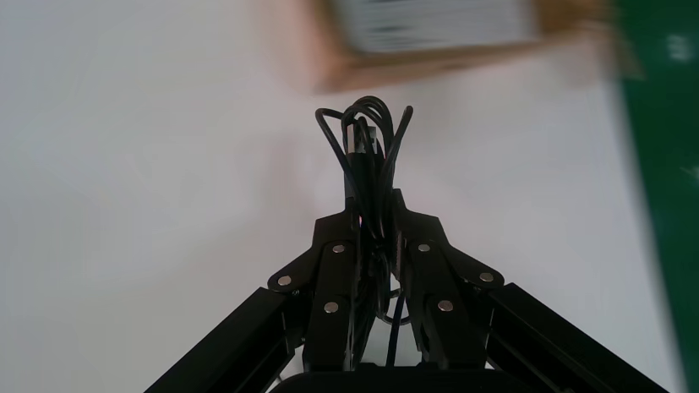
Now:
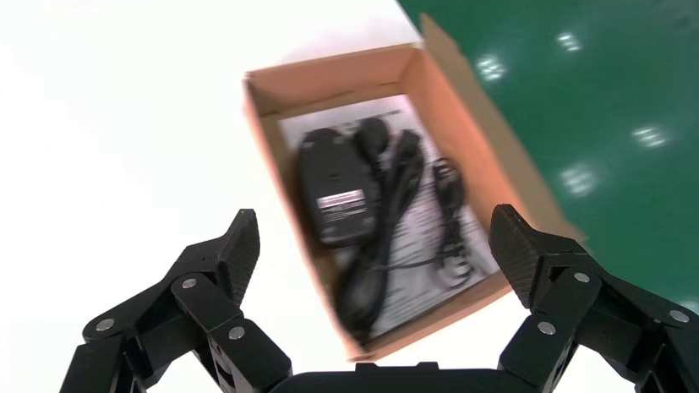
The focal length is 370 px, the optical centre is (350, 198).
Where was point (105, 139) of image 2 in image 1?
out of view
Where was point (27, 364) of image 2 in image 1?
out of view
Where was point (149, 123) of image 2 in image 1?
out of view
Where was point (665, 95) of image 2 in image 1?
out of view
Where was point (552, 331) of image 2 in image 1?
on the gripper
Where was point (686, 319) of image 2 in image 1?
on the gripper
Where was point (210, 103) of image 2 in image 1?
out of view
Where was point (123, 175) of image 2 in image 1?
out of view
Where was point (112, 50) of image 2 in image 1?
out of view
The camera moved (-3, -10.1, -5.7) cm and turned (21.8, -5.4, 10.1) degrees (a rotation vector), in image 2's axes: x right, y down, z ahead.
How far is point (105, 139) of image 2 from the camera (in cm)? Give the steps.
Same point in image 1: out of view, so can't triangulate
Depth ~ 31.3 cm
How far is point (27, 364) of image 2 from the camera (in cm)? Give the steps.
Same point in image 1: out of view, so can't triangulate
Depth ~ 23.9 cm
